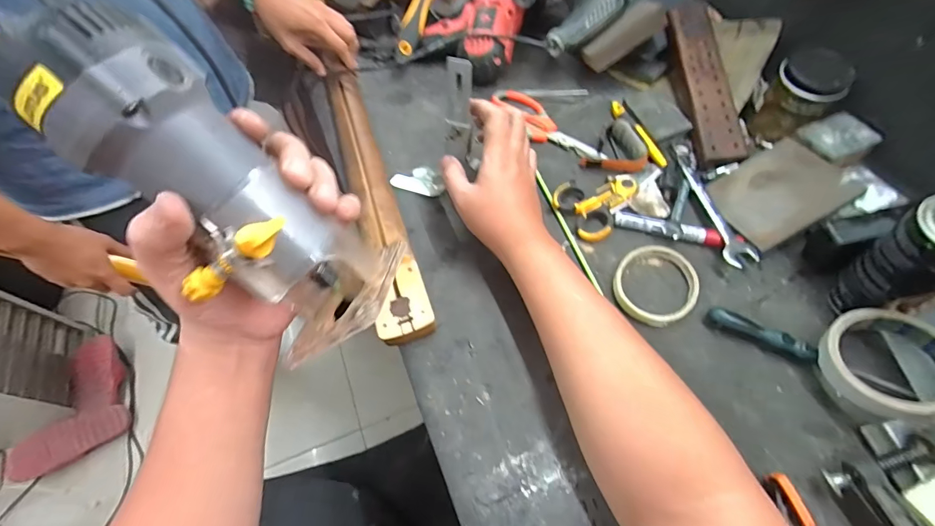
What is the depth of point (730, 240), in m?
0.46
